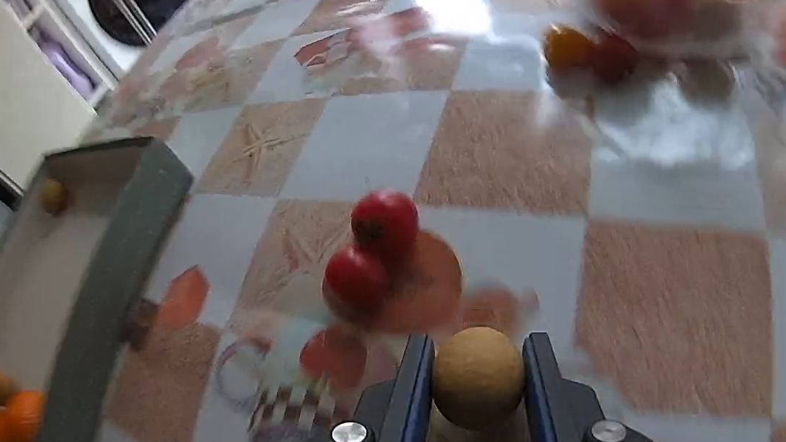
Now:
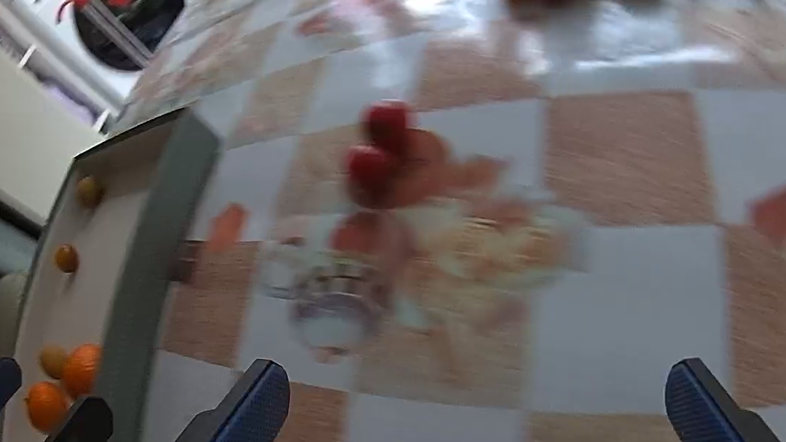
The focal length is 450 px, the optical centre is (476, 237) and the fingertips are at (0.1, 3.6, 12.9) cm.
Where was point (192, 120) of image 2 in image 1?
[162, 150]
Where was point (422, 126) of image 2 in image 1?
[429, 227]
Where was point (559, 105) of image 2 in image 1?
[601, 230]
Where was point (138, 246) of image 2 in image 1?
[88, 292]
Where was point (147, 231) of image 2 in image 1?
[98, 277]
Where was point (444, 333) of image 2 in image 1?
out of view
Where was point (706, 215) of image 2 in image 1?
[758, 407]
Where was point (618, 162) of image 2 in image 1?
[665, 323]
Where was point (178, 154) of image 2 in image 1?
[142, 190]
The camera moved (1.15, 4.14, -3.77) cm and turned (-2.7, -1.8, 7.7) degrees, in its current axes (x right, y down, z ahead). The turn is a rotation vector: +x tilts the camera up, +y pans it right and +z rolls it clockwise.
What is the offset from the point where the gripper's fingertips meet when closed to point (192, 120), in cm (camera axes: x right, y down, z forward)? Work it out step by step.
In image 1: (162, 150)
Lens distortion: too large to triangulate
Depth ~ 22.7 cm
Right of the camera ~ -17.2 cm
Down from the camera ~ -7.1 cm
From the fingertips = (right, down, depth) - fingertips = (-17.2, -7.1, 22.7) - (0.1, 3.6, 12.9) = (-17.3, -10.7, 9.8) cm
Between the fingers? no
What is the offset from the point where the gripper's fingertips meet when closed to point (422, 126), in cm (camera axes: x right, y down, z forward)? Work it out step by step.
In image 1: (429, 227)
Lens distortion: small
With the camera's turn undone = (429, 227) rotated by (2.7, 1.8, -7.7) degrees = (441, 211)
Shift in y = 211 - 126 = 85 px
Pixels from centre = 211 - 237 = -26 px
Depth = (focal length * move down - pixels from centre * move ahead) / shift = (450 * 4.14 - (-26) * (-3.77)) / 85 = (1863 - 98.02) / 85 = 1764.98 / 85 = 20.8 cm
Right of the camera ~ -2.6 cm
Down from the camera ~ -5.2 cm
From the fingertips = (right, down, depth) - fingertips = (-2.6, -5.2, 20.8) - (0.1, 3.6, 12.9) = (-2.7, -8.8, 7.9) cm
Between the fingers? no
